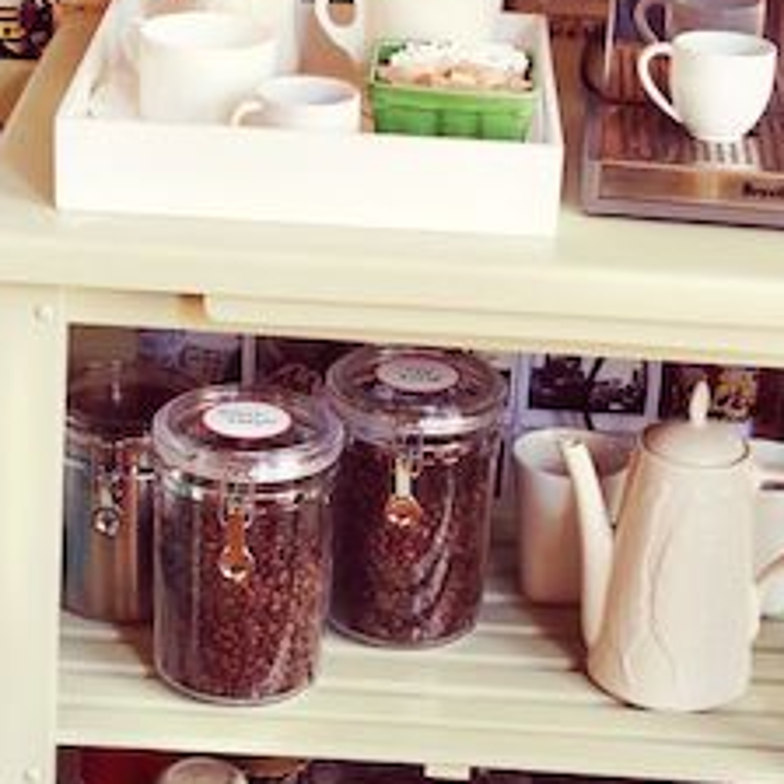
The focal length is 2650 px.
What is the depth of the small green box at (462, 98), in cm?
180.1
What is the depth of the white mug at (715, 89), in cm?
185.7
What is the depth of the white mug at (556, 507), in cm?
209.6
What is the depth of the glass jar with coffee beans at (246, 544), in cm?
194.0
